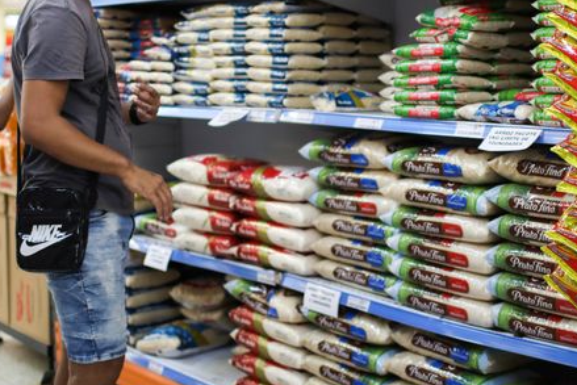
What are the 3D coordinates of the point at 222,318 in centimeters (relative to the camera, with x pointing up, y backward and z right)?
(-58, -420, -30)

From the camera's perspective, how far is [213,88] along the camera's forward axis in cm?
391

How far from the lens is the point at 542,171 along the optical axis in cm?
263

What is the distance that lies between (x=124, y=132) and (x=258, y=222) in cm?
88

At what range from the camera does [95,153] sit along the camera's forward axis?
2582 millimetres

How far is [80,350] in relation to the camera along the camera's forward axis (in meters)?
2.84

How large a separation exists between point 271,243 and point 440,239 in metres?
0.85

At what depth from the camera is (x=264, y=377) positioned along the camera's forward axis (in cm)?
355

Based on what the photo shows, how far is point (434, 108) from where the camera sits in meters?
2.89

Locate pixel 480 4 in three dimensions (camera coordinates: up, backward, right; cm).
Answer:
(61, -293, 62)

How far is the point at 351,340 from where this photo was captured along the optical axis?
3.25 metres

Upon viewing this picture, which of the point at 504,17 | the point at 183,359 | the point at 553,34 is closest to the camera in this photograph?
the point at 553,34

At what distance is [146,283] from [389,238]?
171cm

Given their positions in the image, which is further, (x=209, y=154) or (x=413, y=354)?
(x=209, y=154)

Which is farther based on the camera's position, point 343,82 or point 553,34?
point 343,82

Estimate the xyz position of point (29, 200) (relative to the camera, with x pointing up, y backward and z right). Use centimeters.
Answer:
(-2, -269, -76)

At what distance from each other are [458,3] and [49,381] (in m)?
2.93

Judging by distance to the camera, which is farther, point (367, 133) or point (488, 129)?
point (367, 133)

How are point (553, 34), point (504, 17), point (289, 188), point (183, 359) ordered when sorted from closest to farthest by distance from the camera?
point (553, 34) → point (504, 17) → point (289, 188) → point (183, 359)

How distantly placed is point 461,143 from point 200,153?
2.03 meters

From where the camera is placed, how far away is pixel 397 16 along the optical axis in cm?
375

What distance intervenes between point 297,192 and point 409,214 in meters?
0.58

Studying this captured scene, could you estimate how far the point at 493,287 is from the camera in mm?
2710
